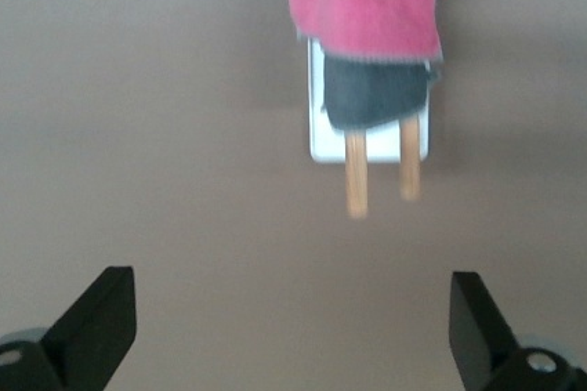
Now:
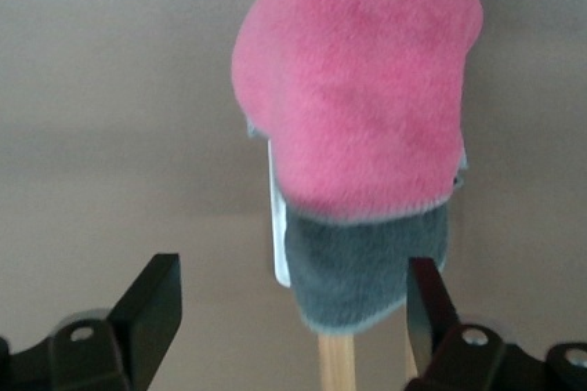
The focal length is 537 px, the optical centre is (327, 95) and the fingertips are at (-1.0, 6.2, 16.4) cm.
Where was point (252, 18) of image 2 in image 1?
out of view
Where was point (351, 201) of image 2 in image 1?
[366, 45]
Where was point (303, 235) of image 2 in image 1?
[337, 73]
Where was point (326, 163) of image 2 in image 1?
[353, 23]
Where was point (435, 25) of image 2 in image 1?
out of view
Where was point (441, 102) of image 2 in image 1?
out of view
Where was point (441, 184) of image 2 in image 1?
[420, 47]
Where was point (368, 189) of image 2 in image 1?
[376, 40]
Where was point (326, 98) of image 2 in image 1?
out of view
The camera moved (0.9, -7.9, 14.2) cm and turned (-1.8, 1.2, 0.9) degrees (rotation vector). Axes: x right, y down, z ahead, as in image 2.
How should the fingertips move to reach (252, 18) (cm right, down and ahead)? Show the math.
Match in image 1: out of view, so can't triangulate
Estimated depth ~ 21.1 cm
Right of the camera = (x - centre x) * depth / focal length = (252 - 327) * 21.1 / 537 = -2.9 cm
Down from the camera = (y - centre y) * depth / focal length = (18 - 95) * 21.1 / 537 = -3.0 cm
Offset = (right, down, depth) - fingertips = (-2.9, -3.0, 21.1) - (-1.0, 6.2, 16.4) = (-1.9, -9.2, 4.7) cm
Would the fingertips close on that exact spot? no
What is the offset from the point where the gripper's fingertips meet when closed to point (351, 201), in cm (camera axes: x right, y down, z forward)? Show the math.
Match in image 1: (366, 45)
Lens distortion: small
With the camera's turn undone = (366, 45) rotated by (1.8, -1.2, -0.9) degrees = (354, 27)
Parallax in y = 27 - 201 = -174 px
Pixels from centre = 27 - 95 = -68 px
Depth = (focal length * move down - pixels from centre * move ahead) / parallax = (537 * (-7.9) - (-68) * 14.2) / (-174) = (-4242.3 - (-965.6)) / (-174) = -3276.7 / (-174) = 18.8 cm
Right of the camera = (x - centre x) * depth / focal length = (351 - 327) * 18.8 / 537 = 0.8 cm
Down from the camera = (y - centre y) * depth / focal length = (201 - 95) * 18.8 / 537 = 3.7 cm
Offset = (right, down, depth) - fingertips = (0.8, 3.7, 18.8) - (-1.0, 6.2, 16.4) = (1.8, -2.5, 2.4) cm
Would the fingertips close on that exact spot? no
